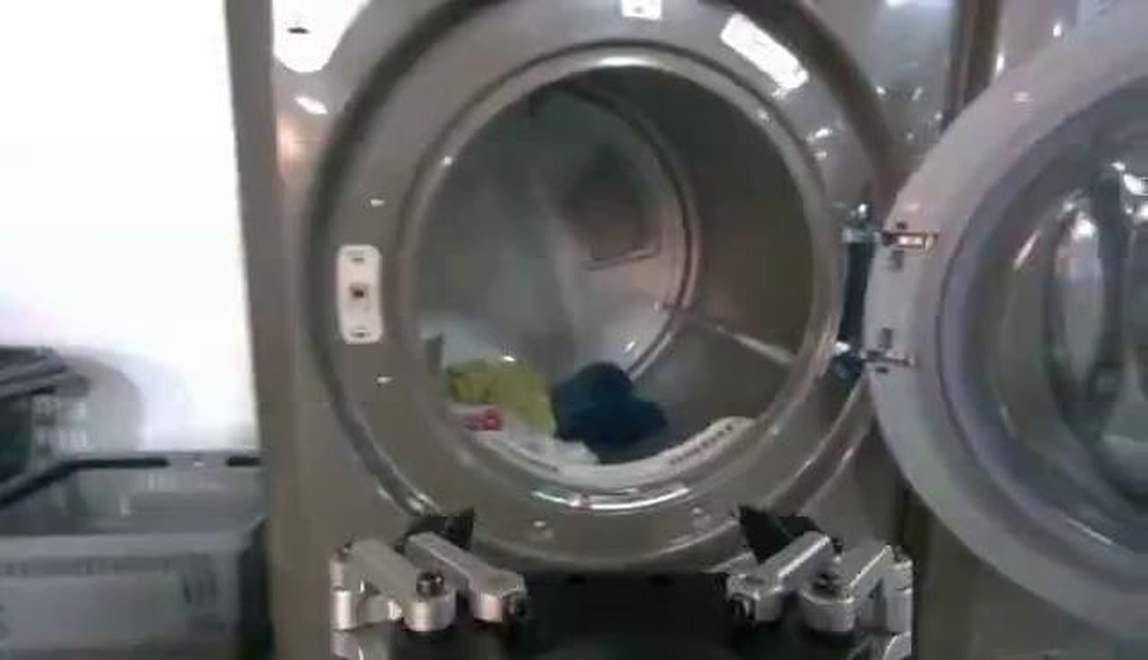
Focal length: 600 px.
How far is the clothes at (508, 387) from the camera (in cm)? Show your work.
True size ≈ 3.3 cm
Edge pixels: (449, 368), (549, 401)
Size in the image = √((549 - 449)² + (401 - 368)²) = 105 px
Depth = focal length · true size / size in the image = 600 · 3.3 / 105 = 18.9 cm
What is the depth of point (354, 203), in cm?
8.3
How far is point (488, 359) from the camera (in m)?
0.193
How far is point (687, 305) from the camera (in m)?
0.196
